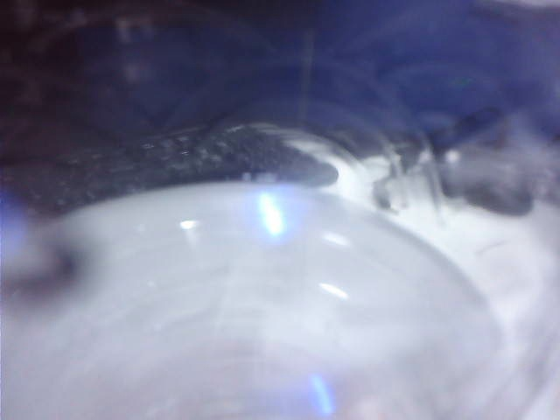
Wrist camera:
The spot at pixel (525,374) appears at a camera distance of 8.0 in.
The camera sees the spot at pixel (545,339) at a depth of 8.9 in.
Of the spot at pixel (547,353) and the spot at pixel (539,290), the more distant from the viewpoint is the spot at pixel (539,290).
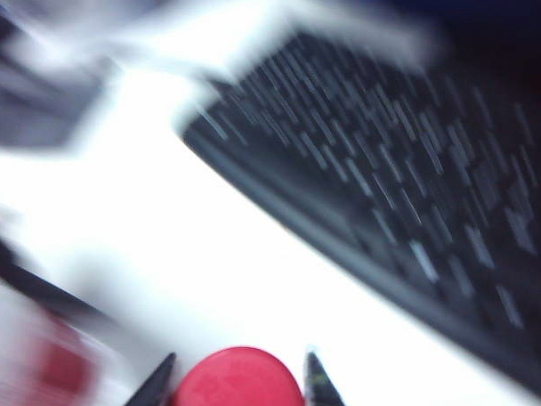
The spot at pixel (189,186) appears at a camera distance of 12.4 in.
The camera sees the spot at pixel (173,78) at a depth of 16.2 in.
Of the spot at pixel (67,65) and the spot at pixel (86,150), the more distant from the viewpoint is the spot at pixel (67,65).
